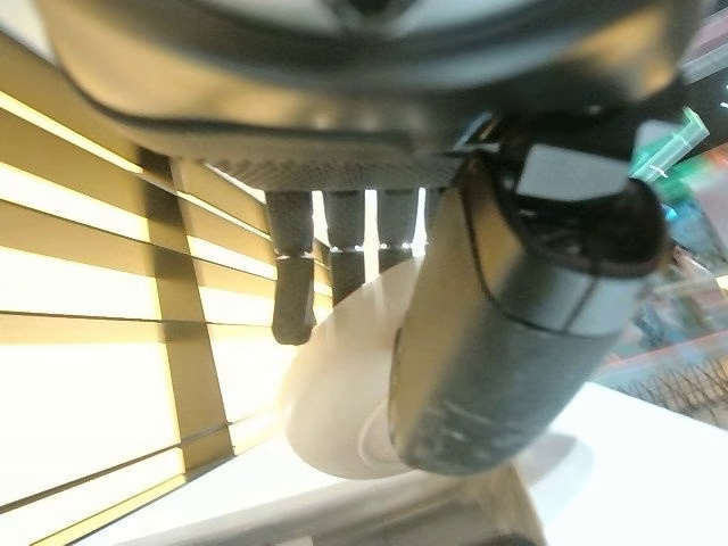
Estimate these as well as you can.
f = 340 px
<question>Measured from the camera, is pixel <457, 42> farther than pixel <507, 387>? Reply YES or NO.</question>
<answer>NO</answer>
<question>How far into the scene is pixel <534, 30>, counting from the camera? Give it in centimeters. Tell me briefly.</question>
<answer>Somewhere near 4.2 centimetres.</answer>
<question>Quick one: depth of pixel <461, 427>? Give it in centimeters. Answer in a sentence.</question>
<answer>The camera is 8.3 centimetres from pixel <461, 427>.</answer>
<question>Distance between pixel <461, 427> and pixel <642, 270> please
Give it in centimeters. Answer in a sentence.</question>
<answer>It comes to 5.1 centimetres.</answer>
